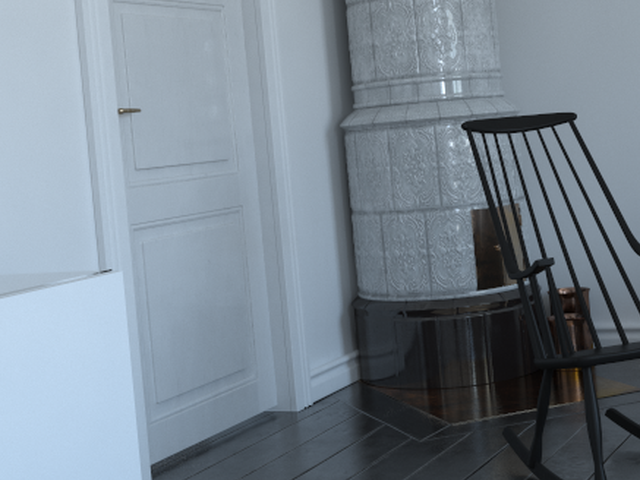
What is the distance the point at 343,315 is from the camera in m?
5.20

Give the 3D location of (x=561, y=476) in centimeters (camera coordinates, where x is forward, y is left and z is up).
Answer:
(359, -67, -65)

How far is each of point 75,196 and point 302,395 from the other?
1436mm

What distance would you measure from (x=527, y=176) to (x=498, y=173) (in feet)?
1.55

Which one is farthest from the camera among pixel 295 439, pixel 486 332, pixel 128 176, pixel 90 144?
pixel 486 332

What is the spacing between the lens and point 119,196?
12.7 feet

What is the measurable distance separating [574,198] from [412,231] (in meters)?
0.81

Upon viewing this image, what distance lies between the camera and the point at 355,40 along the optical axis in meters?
5.07

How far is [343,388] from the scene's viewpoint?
16.8 feet

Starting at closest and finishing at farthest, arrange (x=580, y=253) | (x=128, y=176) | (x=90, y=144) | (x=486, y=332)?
(x=90, y=144)
(x=128, y=176)
(x=486, y=332)
(x=580, y=253)

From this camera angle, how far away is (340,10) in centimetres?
529

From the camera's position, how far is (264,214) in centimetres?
474

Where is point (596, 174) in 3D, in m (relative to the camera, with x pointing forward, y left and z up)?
(3.83, -0.83, 0.20)

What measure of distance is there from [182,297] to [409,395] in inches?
41.0

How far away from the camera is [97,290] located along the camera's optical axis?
288 cm

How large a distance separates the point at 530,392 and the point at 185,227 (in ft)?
4.58

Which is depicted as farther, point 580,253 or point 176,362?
point 580,253

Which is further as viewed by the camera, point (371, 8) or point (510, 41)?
point (510, 41)

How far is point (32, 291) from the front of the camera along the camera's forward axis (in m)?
2.70

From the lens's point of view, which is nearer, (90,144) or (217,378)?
(90,144)

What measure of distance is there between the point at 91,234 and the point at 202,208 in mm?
685

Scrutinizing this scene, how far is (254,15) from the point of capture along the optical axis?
4669 mm

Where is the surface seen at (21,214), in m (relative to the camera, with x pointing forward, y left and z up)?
(3.51, 0.80, 0.07)
